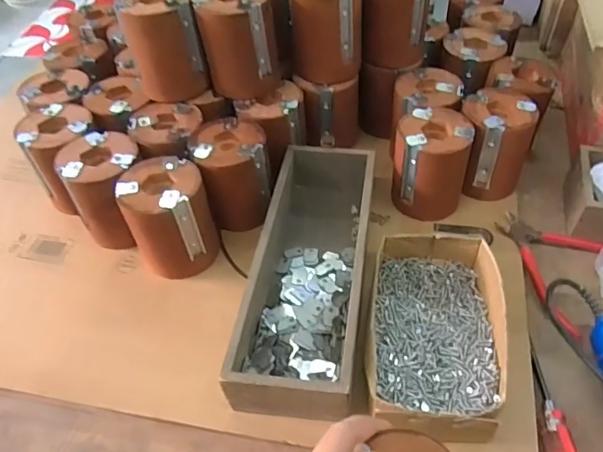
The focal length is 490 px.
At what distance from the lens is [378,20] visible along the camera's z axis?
0.54 meters

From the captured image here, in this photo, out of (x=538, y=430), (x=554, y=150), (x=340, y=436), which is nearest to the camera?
(x=340, y=436)

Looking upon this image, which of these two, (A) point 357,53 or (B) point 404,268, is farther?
(A) point 357,53

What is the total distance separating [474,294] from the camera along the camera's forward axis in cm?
46.8

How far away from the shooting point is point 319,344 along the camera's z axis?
0.43 meters

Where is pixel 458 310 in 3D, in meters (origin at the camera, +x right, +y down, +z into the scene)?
(0.148, 0.080, 0.453)

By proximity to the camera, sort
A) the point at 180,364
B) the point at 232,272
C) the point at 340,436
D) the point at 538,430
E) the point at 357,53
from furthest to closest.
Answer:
the point at 357,53 → the point at 232,272 → the point at 180,364 → the point at 538,430 → the point at 340,436

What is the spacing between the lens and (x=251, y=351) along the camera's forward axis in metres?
0.43

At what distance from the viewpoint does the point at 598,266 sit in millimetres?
491

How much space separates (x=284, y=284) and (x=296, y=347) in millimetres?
77

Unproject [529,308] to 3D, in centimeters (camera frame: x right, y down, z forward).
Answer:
(22.6, 8.2, 47.2)

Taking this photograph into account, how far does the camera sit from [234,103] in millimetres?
562

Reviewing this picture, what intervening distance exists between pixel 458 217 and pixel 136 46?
0.39m

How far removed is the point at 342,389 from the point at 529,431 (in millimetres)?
166

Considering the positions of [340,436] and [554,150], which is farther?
[554,150]

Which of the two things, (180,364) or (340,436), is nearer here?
(340,436)

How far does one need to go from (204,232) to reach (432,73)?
322 millimetres

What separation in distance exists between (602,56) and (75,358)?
63.2 cm

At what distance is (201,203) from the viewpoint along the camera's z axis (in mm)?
486

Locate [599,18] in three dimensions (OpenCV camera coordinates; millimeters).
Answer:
(280, -195, 446)

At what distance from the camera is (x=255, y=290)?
44.2 cm

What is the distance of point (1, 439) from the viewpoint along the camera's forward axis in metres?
0.44

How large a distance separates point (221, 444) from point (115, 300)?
18.5cm
